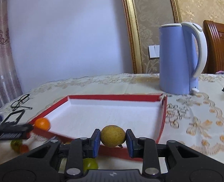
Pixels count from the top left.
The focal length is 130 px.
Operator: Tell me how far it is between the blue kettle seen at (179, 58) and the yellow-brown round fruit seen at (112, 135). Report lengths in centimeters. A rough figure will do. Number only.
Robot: 36
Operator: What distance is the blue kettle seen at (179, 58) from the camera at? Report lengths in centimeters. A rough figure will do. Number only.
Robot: 37
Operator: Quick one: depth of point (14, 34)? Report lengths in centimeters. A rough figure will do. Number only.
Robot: 108
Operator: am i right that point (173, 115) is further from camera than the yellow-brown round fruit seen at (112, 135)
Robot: yes
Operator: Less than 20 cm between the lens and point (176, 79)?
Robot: no
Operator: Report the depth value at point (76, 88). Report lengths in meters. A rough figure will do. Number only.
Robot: 0.63
